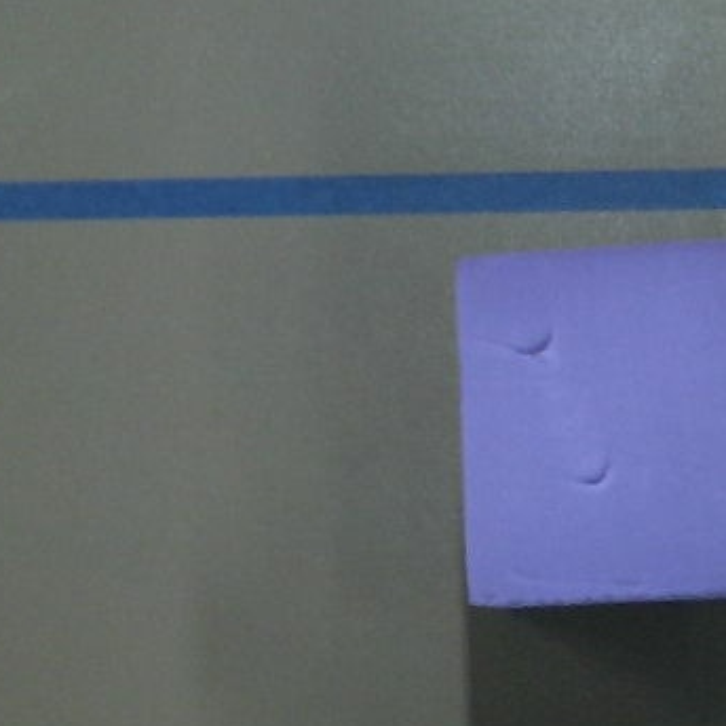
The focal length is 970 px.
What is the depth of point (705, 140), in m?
0.231
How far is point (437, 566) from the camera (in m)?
0.219
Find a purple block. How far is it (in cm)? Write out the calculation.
Location: (648, 416)
Edges: (639, 247), (660, 599)
Span in pixels = sqrt((660 - 639)**2 + (599 - 247)**2) = 353 px
Real span ~ 5.9 cm
Depth = focal length * real span / span in pixels = 970 * 5.9 / 353 = 16.2 cm
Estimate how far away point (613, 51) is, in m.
0.235
